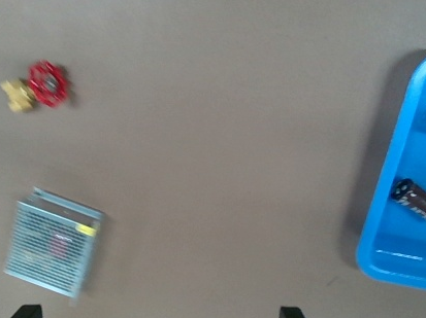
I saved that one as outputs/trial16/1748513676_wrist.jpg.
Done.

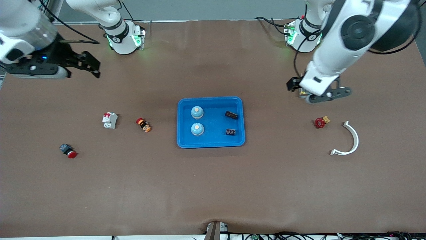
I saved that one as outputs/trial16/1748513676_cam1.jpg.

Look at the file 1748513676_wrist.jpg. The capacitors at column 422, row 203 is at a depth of 448 mm.
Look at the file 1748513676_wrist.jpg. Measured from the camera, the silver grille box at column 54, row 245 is 486 mm away.
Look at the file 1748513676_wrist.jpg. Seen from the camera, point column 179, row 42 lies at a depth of 451 mm.
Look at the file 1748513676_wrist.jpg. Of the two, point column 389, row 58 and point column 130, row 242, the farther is point column 130, row 242.
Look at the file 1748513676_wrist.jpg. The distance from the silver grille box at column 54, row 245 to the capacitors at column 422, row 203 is 434 mm.
